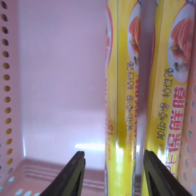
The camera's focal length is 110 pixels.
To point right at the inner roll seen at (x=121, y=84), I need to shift 0.7 cm to the right and 4.8 cm up.
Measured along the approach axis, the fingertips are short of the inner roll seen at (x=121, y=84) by 4.3 cm.
